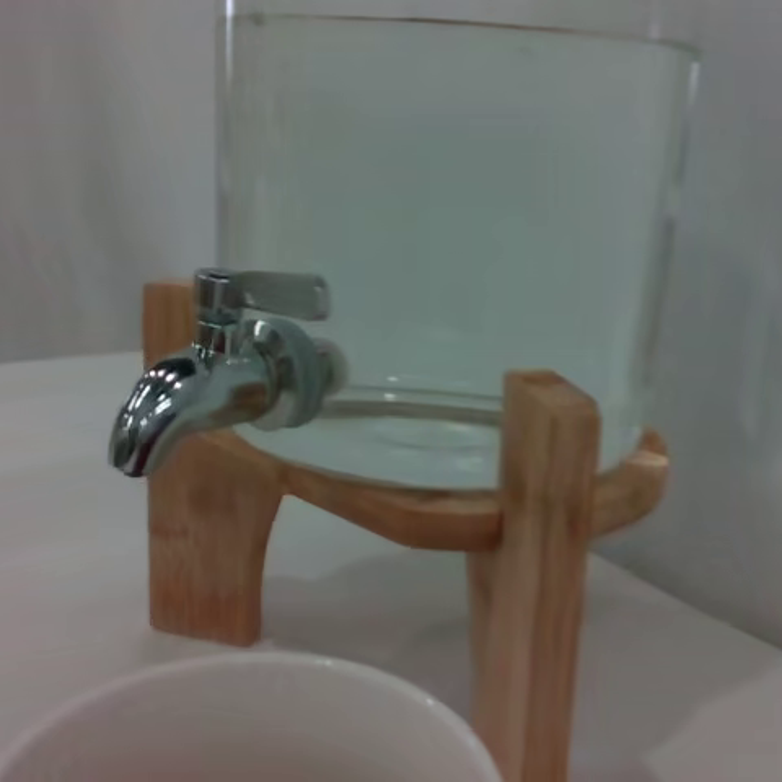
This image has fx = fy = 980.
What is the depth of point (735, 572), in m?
0.438
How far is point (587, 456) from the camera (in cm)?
25.3
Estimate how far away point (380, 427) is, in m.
0.307
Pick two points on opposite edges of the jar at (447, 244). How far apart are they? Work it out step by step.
Real span ≈ 14.1 cm
Endpoints: (219, 244), (668, 244)
Apparent span = 668 - 219 = 449 px
